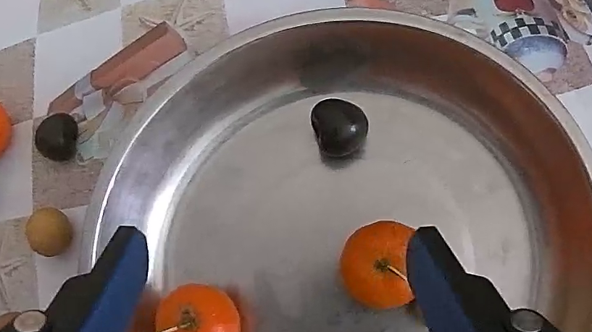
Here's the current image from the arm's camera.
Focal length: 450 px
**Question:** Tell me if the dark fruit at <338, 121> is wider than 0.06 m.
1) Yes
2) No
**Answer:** 2)

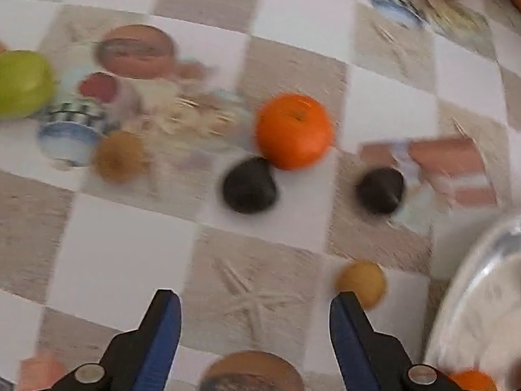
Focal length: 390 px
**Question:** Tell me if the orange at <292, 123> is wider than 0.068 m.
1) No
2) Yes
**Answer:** 1)

